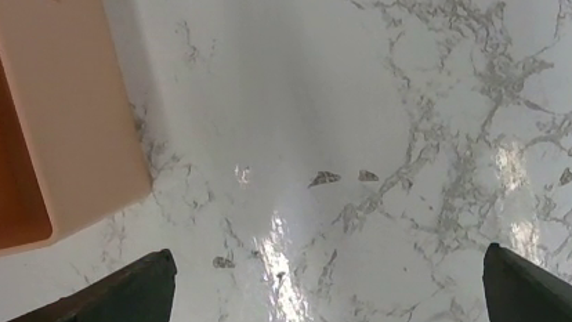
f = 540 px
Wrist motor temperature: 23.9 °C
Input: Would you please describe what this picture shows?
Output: A glossy white surface with grey marble-like veining is seen from above, with part of a peach-coloured object at the left and dark gripper fingers at the two lower corners.
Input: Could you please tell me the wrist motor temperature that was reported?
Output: 23.9 °C
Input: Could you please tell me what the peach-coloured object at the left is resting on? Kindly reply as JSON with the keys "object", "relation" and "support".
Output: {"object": "peach-coloured object", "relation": "on", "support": "marble-patterned surface"}
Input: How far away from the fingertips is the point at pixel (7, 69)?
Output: 11 cm
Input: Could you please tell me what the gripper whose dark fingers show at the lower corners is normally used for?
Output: Grasping and holding objects
